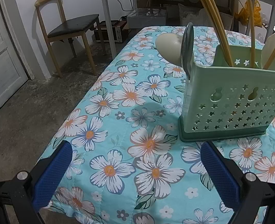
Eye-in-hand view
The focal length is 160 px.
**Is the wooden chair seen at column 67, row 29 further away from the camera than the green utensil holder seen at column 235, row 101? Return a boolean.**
true

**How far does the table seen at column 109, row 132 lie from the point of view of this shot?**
27.3 cm

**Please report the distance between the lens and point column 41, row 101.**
108.4 cm

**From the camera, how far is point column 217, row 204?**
17.4 cm

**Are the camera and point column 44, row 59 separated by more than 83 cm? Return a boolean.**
true

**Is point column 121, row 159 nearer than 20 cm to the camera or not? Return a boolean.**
false

